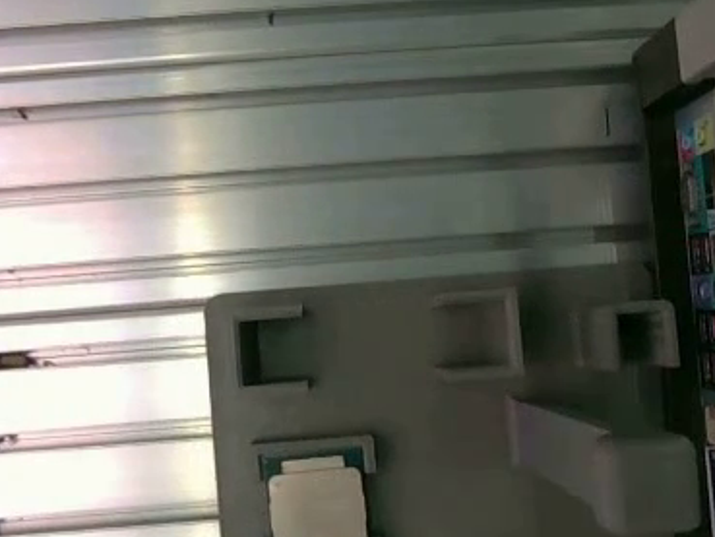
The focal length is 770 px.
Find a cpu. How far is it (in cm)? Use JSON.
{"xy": [314, 514], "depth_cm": 34.8}
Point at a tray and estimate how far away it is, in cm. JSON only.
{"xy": [477, 408], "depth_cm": 36.6}
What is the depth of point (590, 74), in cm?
38.1
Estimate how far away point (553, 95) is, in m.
0.380
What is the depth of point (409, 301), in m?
0.368
